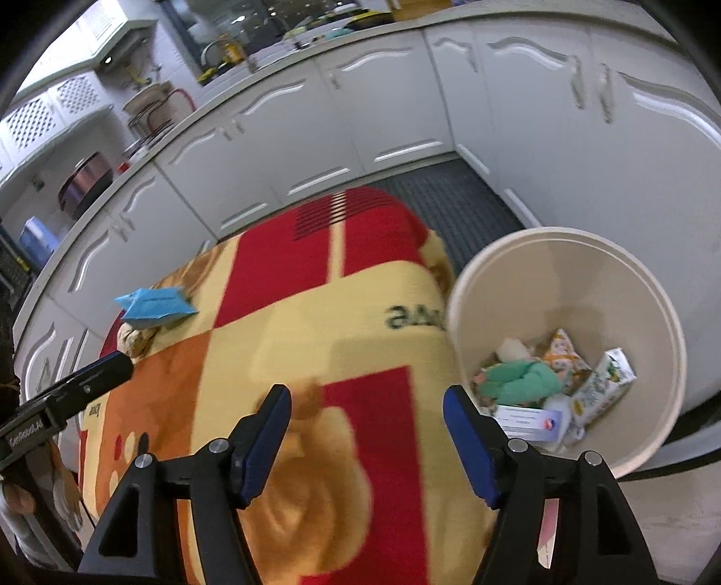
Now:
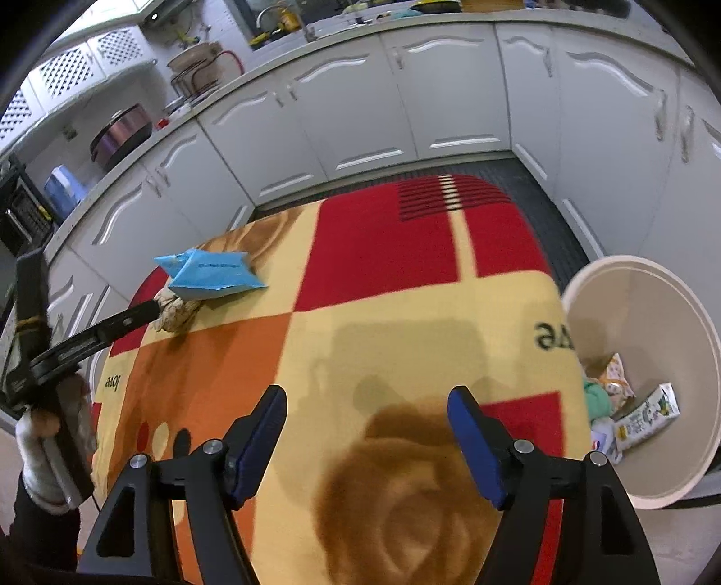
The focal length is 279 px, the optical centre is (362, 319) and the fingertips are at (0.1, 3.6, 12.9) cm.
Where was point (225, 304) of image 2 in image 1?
[171, 330]
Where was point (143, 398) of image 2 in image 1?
[117, 419]
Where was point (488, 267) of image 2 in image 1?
[354, 266]
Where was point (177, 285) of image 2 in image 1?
[128, 317]
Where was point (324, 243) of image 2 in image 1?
[239, 269]
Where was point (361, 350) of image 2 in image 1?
[255, 351]
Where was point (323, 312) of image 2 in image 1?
[232, 325]
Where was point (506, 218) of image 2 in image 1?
[379, 220]
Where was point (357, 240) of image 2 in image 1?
[261, 263]
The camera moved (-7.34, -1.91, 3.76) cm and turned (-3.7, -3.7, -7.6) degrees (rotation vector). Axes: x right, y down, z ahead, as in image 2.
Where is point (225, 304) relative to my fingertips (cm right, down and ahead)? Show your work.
Same point in image 1: (171, 330)
Lens distortion: too large to triangulate
Depth by eye ≈ 24.9 cm
Right of the camera ≈ -13.3 cm
Down from the camera ≈ -1.5 cm
From the fingertips = (right, down, depth) − fingertips = (-13.3, -1.5, 24.9) − (0.1, 3.6, 12.9) = (-13.4, -5.1, 12.0) cm
Between the fingers? no
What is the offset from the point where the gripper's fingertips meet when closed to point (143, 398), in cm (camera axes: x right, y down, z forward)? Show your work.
Same point in image 1: (117, 419)
Lens distortion: too large to triangulate
Depth by eye ≈ 22.9 cm
Right of the camera ≈ -24.2 cm
Down from the camera ≈ 8.8 cm
From the fingertips = (right, down, depth) − fingertips = (-24.2, 8.8, 22.9) − (0.1, 3.6, 12.9) = (-24.3, 5.2, 10.0) cm
Between the fingers? no
